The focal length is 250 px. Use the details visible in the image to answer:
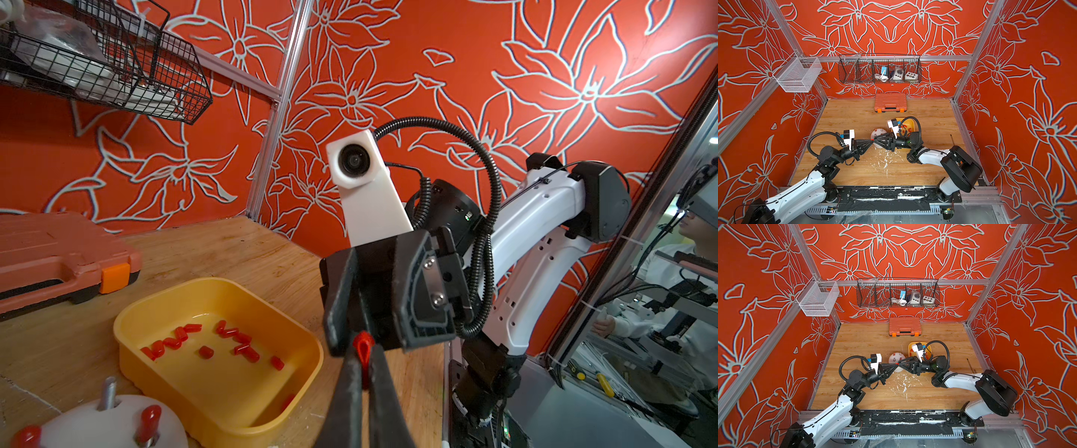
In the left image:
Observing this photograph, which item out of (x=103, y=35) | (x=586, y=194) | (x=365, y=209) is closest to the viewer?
(x=365, y=209)

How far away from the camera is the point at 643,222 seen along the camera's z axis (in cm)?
57.7

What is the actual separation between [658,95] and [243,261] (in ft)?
3.373

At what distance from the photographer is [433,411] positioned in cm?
42.5

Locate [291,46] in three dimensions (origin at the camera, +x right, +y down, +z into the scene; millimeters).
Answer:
(-229, -506, 796)

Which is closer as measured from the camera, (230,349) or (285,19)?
(230,349)

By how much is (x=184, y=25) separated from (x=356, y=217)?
617 millimetres

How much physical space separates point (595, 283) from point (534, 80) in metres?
0.502

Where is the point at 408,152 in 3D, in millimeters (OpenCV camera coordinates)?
(132, -180, 745)

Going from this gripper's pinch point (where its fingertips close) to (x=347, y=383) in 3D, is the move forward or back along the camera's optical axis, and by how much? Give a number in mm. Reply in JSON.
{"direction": "back", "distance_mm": 20}

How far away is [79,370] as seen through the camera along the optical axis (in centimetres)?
29.5

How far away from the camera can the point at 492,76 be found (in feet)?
2.165

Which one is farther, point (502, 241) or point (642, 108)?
point (642, 108)

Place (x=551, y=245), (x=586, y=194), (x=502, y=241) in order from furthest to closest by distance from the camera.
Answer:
(x=551, y=245) > (x=586, y=194) > (x=502, y=241)

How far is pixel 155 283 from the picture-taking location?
0.451 metres

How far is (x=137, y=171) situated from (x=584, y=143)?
41.07 inches

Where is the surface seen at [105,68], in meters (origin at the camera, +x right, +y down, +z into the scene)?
(-0.322, -0.173, 0.313)

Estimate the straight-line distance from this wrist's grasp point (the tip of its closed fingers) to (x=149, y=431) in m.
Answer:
0.185

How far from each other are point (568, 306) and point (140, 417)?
856 mm

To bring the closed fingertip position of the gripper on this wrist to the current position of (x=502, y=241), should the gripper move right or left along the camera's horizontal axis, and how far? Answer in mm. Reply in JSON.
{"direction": "right", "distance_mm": 163}

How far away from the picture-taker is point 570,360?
73.1 centimetres

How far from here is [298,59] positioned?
818 millimetres

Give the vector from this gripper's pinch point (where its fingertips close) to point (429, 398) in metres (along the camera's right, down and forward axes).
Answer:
(0.117, 0.252, 0.352)

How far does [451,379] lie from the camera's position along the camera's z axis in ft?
1.662

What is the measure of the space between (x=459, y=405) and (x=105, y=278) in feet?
1.987

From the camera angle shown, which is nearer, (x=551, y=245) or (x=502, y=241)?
(x=502, y=241)

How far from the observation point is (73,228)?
41.7cm
